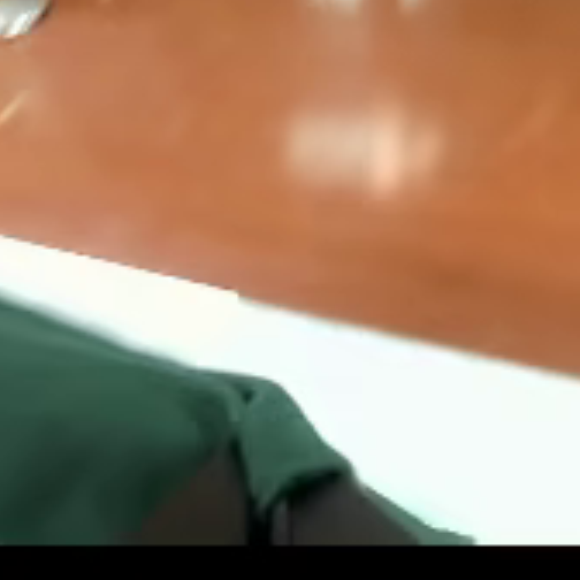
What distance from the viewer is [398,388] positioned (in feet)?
2.515

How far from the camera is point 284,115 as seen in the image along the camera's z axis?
62.1cm

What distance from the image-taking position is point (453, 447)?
0.729 meters

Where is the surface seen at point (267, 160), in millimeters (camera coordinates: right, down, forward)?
(-19, -108, 657)

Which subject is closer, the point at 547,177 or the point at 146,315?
the point at 547,177

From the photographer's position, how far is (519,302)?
0.693 meters

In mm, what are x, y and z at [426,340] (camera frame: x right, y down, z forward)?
(130, 48, 764)

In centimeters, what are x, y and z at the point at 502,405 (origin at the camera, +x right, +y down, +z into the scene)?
(19.7, 10.7, 74.2)

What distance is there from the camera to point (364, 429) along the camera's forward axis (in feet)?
2.458

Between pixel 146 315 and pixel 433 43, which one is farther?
pixel 146 315

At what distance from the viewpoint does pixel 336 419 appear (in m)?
0.758

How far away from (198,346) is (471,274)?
0.291 meters

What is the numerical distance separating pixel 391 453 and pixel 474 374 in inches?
4.43

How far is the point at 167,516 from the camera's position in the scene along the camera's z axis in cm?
14.3

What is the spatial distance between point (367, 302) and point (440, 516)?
0.202 meters

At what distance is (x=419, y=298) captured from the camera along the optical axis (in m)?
0.724

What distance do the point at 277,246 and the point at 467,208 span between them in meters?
0.181

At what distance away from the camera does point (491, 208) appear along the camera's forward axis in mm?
627

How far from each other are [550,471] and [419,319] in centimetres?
17.5

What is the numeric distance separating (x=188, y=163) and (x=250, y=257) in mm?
114
